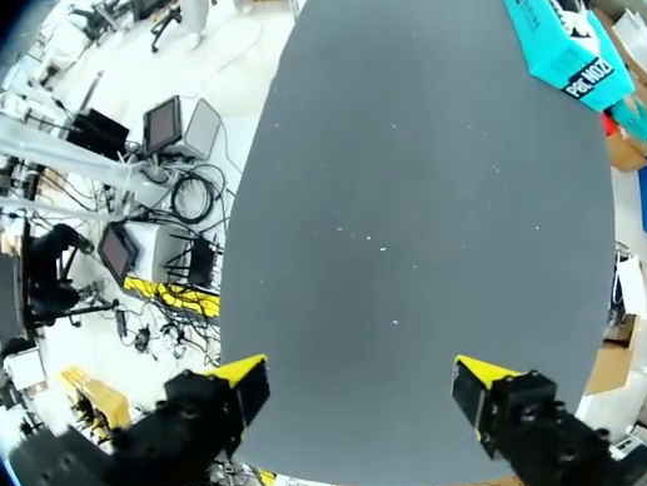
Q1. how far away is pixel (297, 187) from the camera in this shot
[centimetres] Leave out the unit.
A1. 35.3

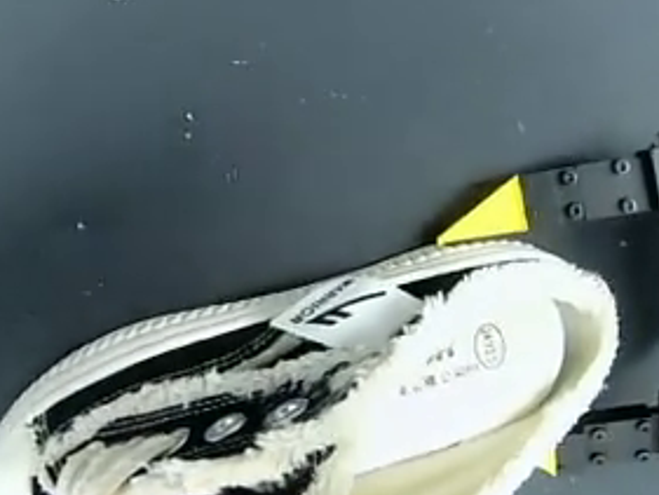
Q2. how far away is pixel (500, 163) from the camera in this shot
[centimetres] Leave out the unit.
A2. 19.6

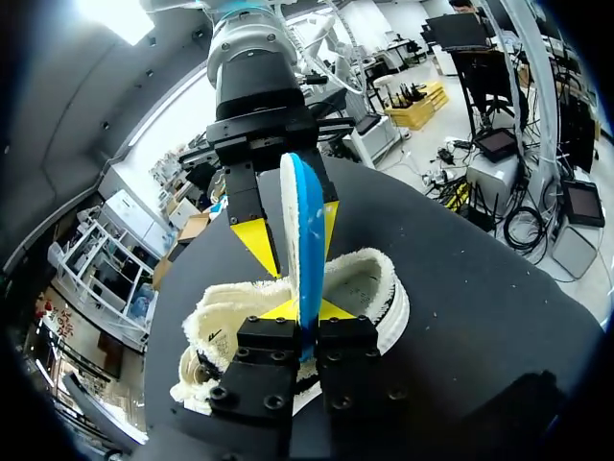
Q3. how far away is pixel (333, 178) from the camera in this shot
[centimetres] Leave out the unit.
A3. 34.6

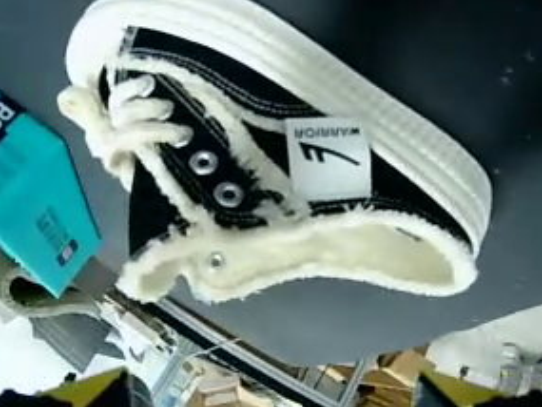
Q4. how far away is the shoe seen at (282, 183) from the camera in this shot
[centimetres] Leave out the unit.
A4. 15.6

